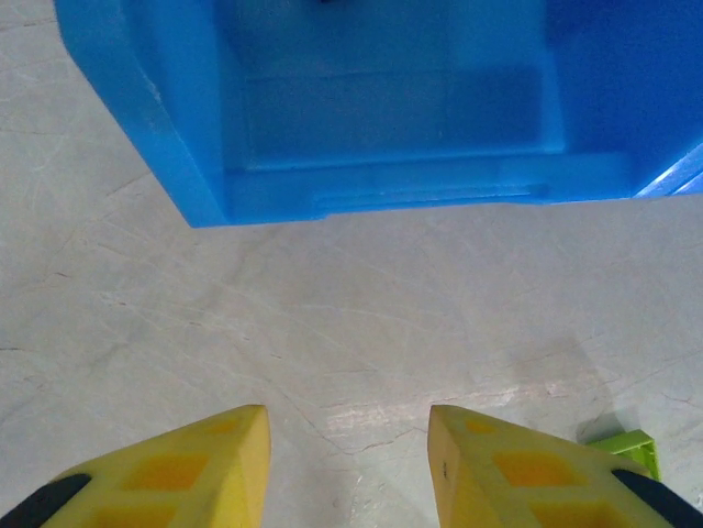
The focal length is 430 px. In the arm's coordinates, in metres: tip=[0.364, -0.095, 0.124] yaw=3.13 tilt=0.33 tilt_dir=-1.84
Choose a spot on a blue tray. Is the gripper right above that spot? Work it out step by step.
Blue tray: at (269, 110)
Where the gripper would land: (327, 312)
Offset right in the picture ~ -0.023 m
Offset up in the picture ~ 0.087 m
Picture right, in the arm's axes = (cos(yaw), sin(yaw)) = (cos(3.13), sin(3.13)) = (-1.000, 0.012)
Picture up, in the arm's axes = (-sin(yaw), cos(yaw)) = (-0.012, -1.000)
Move = offset right * picture right + offset up * picture up = -0.023 * (-1.000, 0.012) + 0.087 * (-0.012, -1.000) = (0.022, -0.087) m
Goal = tip + move = (0.364, -0.095) + (0.022, -0.087) = (0.386, -0.182) m
Distance to move = sqrt(0.022**2 + (-0.087)**2) = 0.090 m
Lined up (within 0.02 m)? 0.090 >= 0.02, so no
